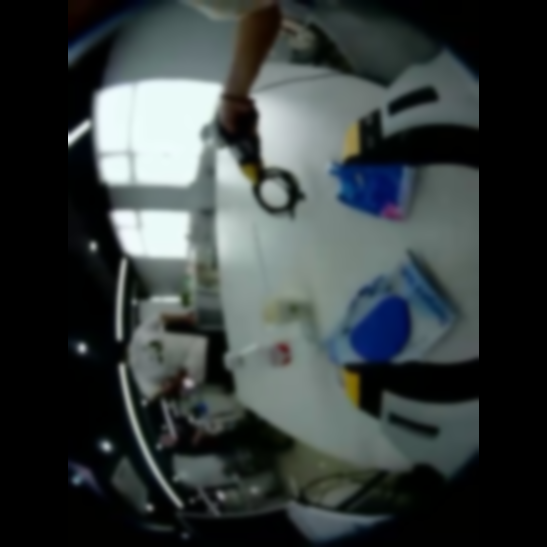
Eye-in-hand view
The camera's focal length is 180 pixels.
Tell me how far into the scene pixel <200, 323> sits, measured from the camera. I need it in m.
1.38 metres.
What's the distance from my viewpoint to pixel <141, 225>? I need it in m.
2.99 metres.
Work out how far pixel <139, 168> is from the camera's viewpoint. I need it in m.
1.91 metres.
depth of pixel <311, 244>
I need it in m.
0.35 metres.
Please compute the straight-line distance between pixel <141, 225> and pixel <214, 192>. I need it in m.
2.55 metres.
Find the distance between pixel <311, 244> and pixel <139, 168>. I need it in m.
2.91 metres.
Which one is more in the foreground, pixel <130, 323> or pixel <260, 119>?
Pixel <260, 119>.
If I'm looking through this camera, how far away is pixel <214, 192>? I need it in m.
1.51 metres.
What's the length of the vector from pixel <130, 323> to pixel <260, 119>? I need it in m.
5.45 metres.
